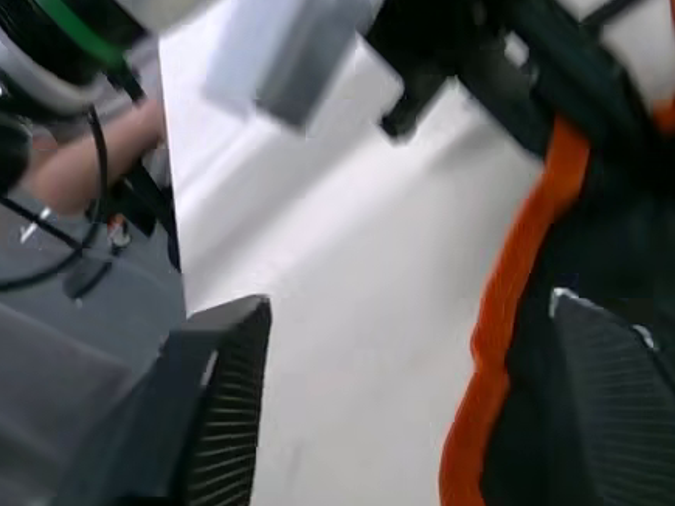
Question: Along the viewing direction, how far away is pixel (351, 356) in inches? Say it as you would aloud.
Answer: nine inches

Question: Guess how far pixel (508, 16) is from the lens. Measure in inches. Say it as you would aloud.
Answer: seven inches

Question: Please report the distance between the lens and pixel (469, 441). Measure in inches. Say it as you would aloud.
Answer: six inches

Question: Find the depth of pixel (202, 318). Measure in inches. Say it as you would aloud.
Answer: three inches

Question: Say the depth of pixel (218, 266). Measure in inches. Say it as you would aloud.
Answer: thirteen inches

Question: Let me check the distance from pixel (660, 162) to pixel (202, 318). Measure in inches. Say it as you would aloud.
Answer: five inches

